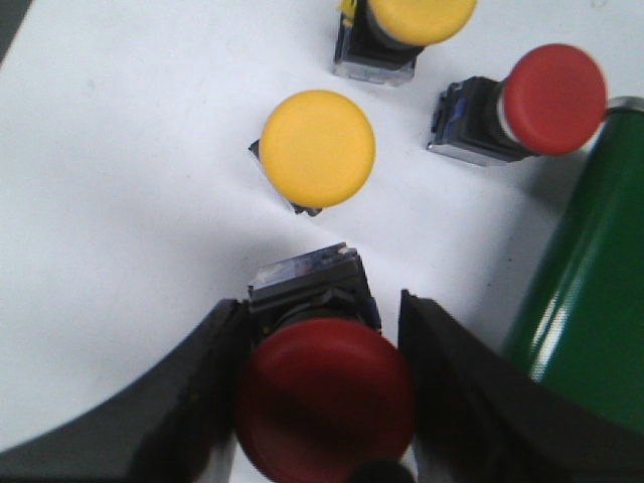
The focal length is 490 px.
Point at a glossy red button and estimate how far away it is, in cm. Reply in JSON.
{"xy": [555, 88], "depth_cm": 17.2}
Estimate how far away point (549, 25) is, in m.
0.25
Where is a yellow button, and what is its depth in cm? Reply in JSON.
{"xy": [316, 143], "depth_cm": 16.0}
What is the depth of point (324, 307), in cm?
12.3
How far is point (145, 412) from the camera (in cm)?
7.1
